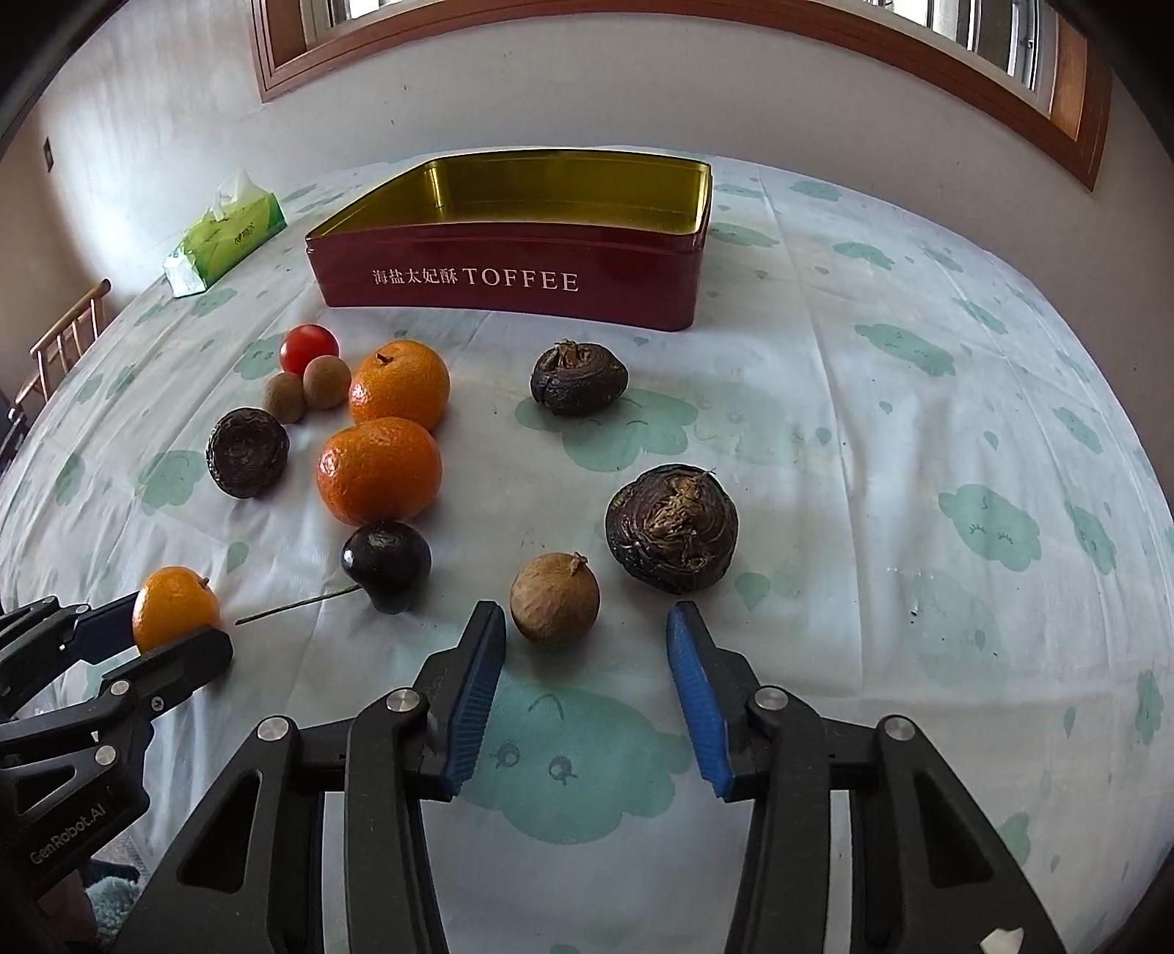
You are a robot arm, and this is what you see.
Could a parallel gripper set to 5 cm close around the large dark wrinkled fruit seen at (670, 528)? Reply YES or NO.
YES

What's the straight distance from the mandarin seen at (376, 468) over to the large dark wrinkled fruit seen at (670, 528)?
approx 8.6 cm

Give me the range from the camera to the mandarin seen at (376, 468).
About 12.3 cm.

